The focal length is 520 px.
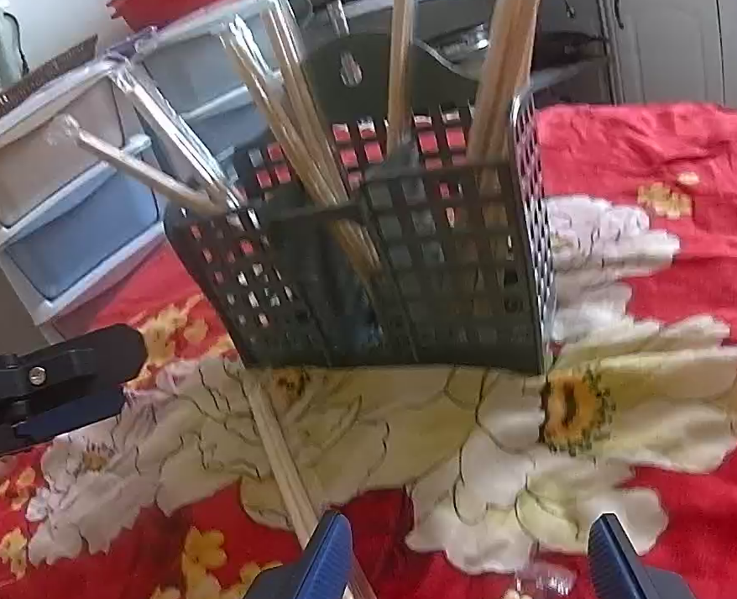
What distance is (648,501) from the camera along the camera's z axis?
0.151 m

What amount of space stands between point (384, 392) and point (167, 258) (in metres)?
0.389

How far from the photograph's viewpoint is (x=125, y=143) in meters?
0.858

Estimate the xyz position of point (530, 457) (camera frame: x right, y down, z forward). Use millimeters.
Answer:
(62, 61, 186)

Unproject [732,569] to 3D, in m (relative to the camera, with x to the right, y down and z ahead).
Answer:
(0.115, 0.083, 0.117)

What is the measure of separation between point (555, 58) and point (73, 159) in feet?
4.924

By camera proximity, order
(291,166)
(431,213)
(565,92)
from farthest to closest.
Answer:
(565,92) > (291,166) > (431,213)

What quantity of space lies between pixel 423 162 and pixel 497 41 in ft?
0.296

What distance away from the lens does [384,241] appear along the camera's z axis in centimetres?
21.1

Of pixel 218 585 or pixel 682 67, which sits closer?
pixel 218 585

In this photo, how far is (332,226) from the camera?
218 millimetres

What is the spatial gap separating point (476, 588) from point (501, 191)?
139 mm

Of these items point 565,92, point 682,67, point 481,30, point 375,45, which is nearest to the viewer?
point 375,45

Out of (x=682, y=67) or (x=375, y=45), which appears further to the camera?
(x=682, y=67)

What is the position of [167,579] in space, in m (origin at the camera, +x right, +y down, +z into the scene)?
(-0.098, 0.119, 0.198)

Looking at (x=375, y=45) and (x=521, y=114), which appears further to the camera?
(x=375, y=45)

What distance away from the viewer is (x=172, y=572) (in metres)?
0.200

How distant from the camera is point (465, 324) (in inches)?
8.75

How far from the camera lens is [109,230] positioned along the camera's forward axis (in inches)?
33.80

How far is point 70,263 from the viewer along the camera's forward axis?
827mm

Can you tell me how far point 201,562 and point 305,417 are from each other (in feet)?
0.281

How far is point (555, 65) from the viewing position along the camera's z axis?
1.554m

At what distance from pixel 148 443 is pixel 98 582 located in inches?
3.66
